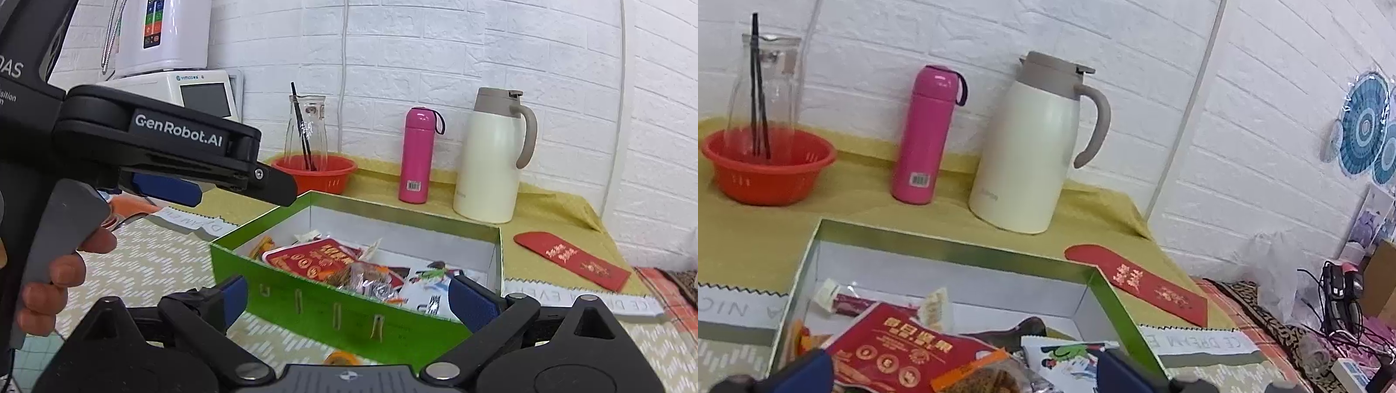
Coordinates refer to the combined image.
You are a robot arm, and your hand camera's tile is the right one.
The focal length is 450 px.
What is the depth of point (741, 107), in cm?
47.7
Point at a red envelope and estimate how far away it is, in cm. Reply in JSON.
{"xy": [1138, 281], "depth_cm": 60.9}
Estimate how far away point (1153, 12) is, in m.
0.656
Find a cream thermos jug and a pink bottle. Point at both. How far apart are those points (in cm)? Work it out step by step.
Cream thermos jug: pixel (1035, 146), depth: about 61.0 cm
Pink bottle: pixel (927, 134), depth: about 60.9 cm
Gap across the image: about 15.1 cm
Depth gap = 61.0 - 60.9 = 0.1 cm
Straight-line distance = sqrt(gap across the image^2 + depth gap^2) = sqrt(15.1^2 + 0.1^2) = 15.1 cm
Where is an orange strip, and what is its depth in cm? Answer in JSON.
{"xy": [971, 369], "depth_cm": 29.7}
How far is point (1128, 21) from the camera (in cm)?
65.7
